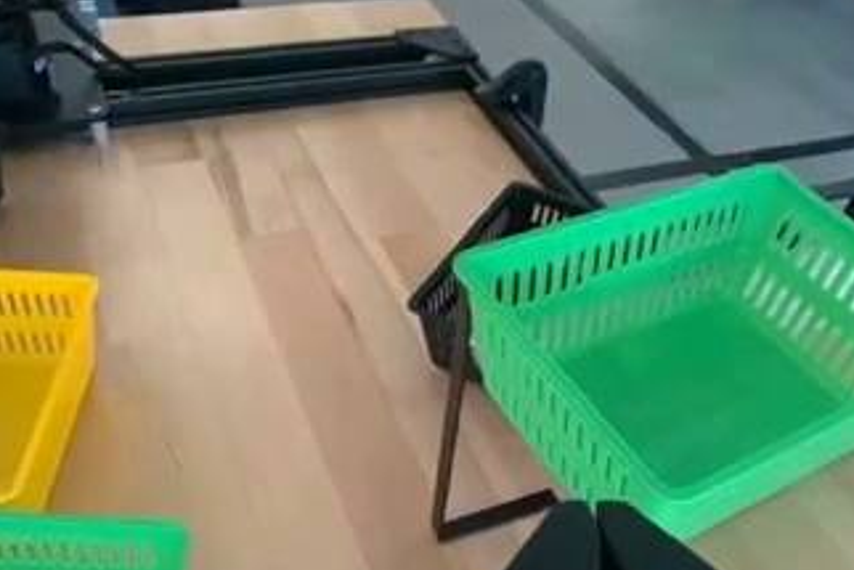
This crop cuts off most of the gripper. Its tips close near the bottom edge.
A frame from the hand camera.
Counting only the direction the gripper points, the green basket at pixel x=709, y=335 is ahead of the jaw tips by 9.7 in.
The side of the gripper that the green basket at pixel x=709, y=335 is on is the right.
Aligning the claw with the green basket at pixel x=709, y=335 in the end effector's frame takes 3.0 in right and 1.6 in down.
